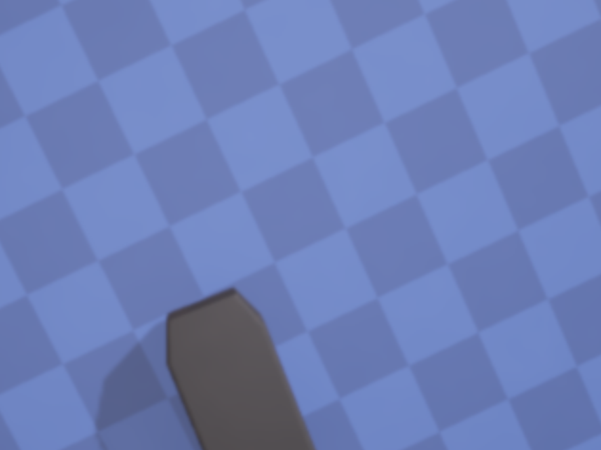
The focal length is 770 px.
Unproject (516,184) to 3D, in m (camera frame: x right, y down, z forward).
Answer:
(0.035, -0.007, 0.131)

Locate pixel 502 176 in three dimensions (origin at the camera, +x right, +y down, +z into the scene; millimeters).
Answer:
(33, -8, 131)

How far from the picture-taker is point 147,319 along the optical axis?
12.4 cm

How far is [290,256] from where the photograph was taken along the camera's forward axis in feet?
0.416

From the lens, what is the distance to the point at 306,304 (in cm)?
12.8

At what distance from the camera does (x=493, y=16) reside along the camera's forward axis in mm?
128

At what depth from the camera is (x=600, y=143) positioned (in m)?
0.133

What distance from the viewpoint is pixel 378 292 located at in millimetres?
130

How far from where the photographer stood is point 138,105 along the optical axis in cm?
12.1

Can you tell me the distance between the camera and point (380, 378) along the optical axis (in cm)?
13.1

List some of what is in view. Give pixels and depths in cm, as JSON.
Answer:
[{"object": "USB stick", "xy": [250, 428], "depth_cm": 12.0}]
